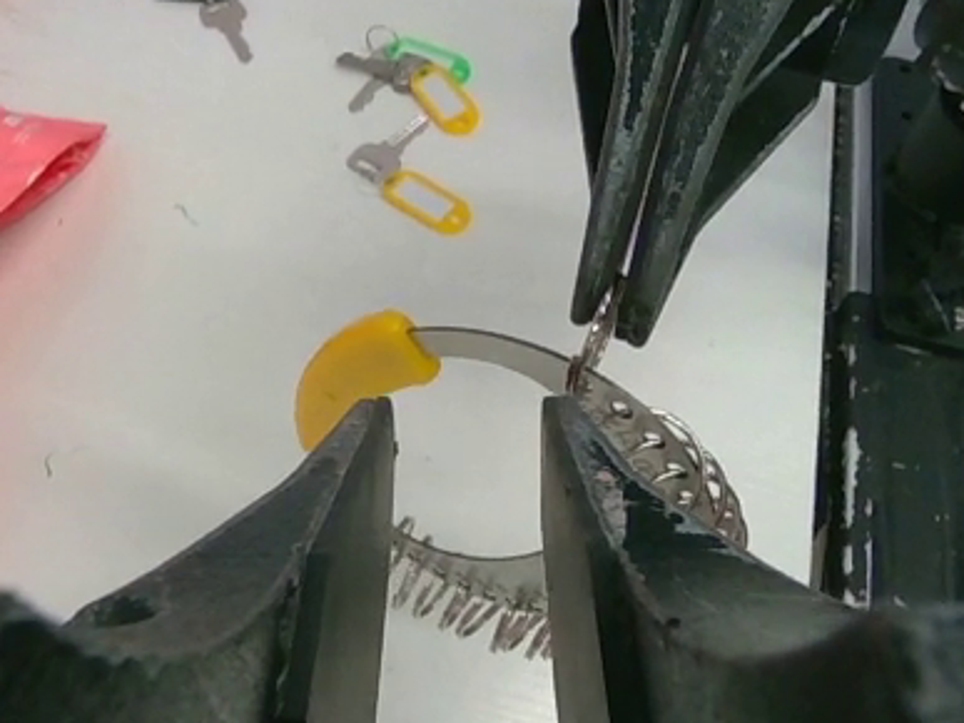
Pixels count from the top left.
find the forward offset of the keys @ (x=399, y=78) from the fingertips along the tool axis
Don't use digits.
thirty-four centimetres
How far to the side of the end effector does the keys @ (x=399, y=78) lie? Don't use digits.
four centimetres left
